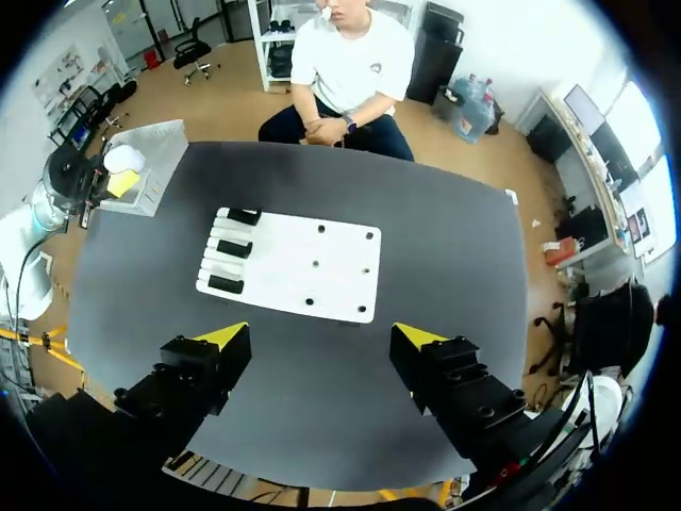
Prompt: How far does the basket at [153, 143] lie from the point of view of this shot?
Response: 443 millimetres

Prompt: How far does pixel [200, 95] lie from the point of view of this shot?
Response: 1649 millimetres

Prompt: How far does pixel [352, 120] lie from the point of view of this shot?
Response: 678 millimetres

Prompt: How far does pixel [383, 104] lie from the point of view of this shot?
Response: 696 millimetres

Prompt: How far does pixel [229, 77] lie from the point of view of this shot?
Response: 1752 millimetres

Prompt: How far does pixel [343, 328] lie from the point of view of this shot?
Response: 332 millimetres

